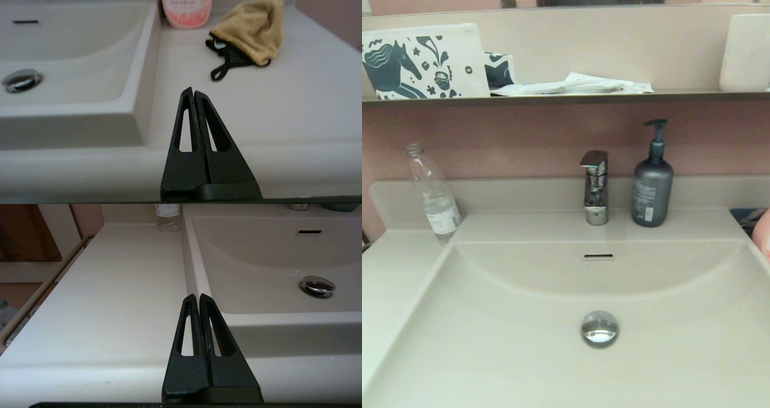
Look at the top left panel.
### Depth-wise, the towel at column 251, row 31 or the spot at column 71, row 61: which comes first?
towel at column 251, row 31

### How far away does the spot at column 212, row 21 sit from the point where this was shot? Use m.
0.460

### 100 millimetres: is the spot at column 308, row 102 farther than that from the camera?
Yes.

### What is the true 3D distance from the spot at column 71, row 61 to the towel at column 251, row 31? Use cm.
40.1

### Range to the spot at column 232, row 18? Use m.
0.317

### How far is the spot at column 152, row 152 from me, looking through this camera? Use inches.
8.0

